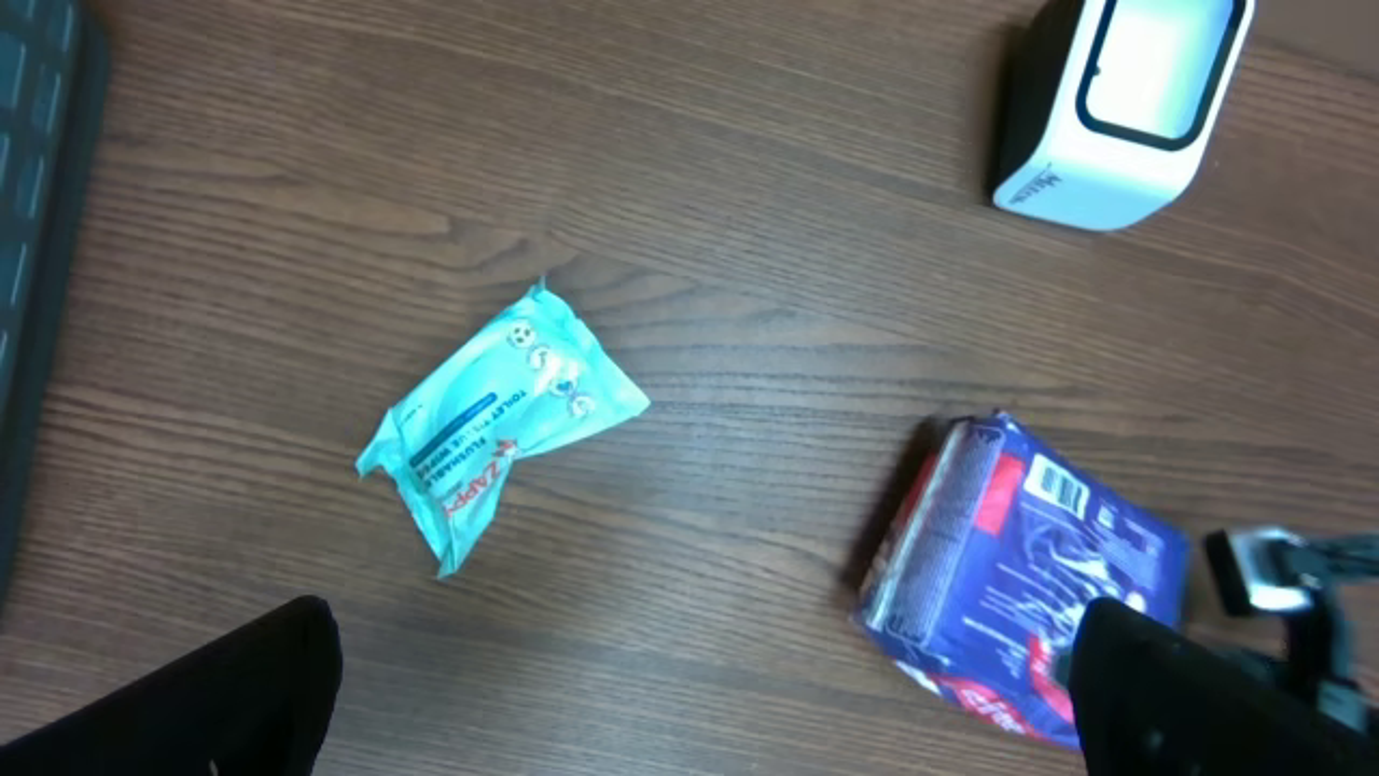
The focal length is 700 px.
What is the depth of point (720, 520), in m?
0.36
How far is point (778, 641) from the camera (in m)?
0.36
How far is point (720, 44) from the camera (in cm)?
38.9
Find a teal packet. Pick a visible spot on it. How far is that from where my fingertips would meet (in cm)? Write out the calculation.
Where the fingertips would meet: pixel (684, 637), depth: about 9.5 cm
Teal packet: pixel (528, 389), depth: about 32.9 cm
Forward = object depth - fingertip depth = 32.9 - 9.5 = 23.4 cm
Right of the fingertips: about -7.6 cm
Down from the fingertips: about -3.4 cm
Total distance = sqrt(forward^2 + right^2 + down^2) = sqrt(23.4^2 + (-7.6)^2 + (-3.4)^2) = 24.8 cm
